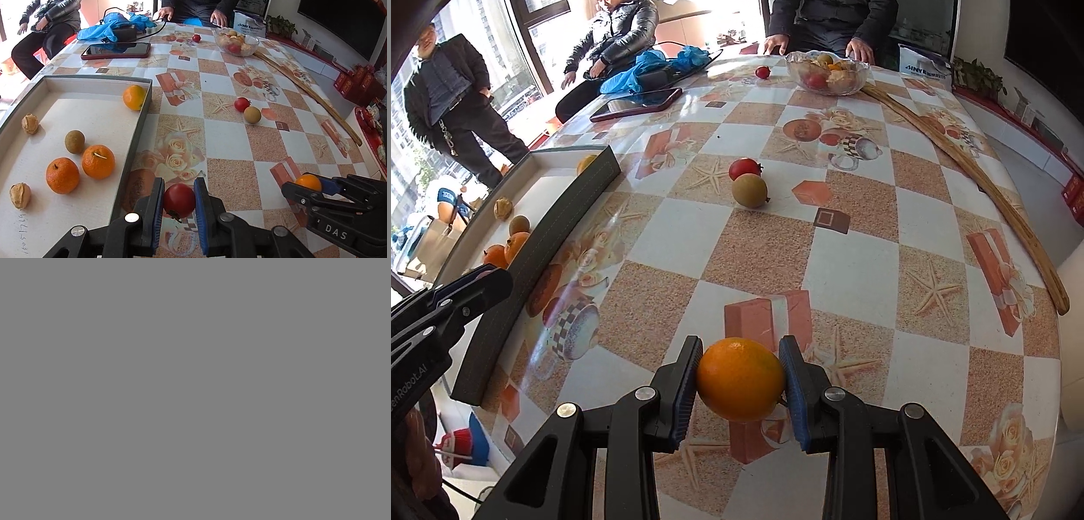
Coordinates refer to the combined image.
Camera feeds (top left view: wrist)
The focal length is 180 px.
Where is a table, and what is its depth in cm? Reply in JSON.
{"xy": [229, 143], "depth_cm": 22.9}
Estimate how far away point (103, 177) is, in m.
0.166
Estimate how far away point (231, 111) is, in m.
0.270
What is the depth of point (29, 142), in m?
0.189
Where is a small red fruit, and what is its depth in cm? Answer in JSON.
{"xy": [178, 199], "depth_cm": 10.0}
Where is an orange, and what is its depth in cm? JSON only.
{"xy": [308, 182], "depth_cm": 15.1}
